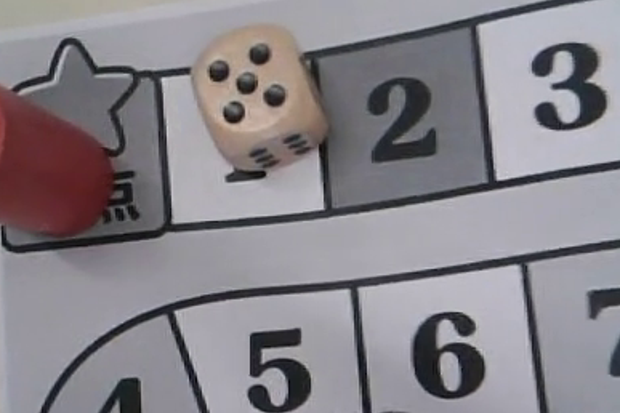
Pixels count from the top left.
1. distance from camera to the board? I need it in centimetres. Number only.
21.3
2. Tell me how wide the die at column 255, row 90 is. I need it in centimetres. Number only.
2.9
3. How far is the die at column 255, row 90 from the board at column 555, row 244? I need it in centimetres. Number only.
8.9
